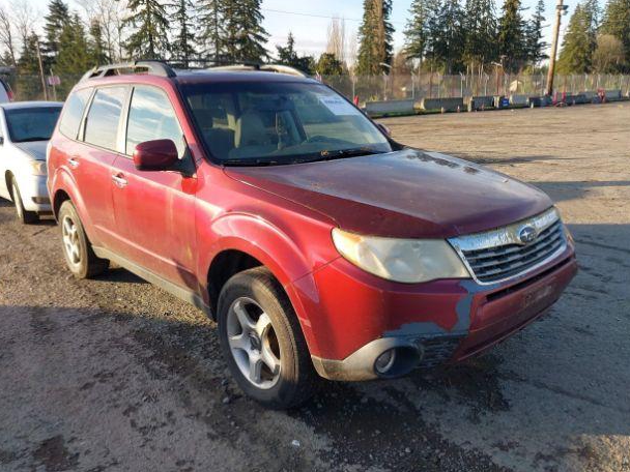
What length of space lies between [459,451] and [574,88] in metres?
63.7

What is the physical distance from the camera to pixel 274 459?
8.51ft

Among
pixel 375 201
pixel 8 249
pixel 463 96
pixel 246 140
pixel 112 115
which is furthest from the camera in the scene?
pixel 463 96

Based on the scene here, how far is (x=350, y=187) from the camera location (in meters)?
2.84

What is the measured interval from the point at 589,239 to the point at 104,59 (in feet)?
189

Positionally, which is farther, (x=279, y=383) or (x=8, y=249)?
(x=8, y=249)

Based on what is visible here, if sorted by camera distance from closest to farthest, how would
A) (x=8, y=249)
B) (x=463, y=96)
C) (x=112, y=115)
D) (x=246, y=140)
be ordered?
(x=246, y=140)
(x=112, y=115)
(x=8, y=249)
(x=463, y=96)

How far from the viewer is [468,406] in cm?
298

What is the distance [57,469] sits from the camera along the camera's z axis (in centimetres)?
256

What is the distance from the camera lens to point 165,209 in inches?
137

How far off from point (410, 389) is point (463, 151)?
1155 cm

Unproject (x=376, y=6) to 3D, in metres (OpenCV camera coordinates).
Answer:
(8.65, -32.21, 74.02)

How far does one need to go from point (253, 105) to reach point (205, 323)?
1.71 m

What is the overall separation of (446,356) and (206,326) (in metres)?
2.14

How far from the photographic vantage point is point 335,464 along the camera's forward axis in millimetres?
2550

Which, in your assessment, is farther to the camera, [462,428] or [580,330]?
[580,330]

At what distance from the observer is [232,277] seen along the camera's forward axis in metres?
2.98

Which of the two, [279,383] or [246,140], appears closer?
[279,383]

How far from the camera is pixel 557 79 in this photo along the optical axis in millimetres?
55969

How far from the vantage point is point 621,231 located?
20.7 feet

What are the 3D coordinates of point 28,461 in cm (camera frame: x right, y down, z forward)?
(-144, 114, 262)

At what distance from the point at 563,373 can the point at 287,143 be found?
2316 mm

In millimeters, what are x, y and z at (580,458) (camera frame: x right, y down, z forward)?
(1295, 1084, 2556)
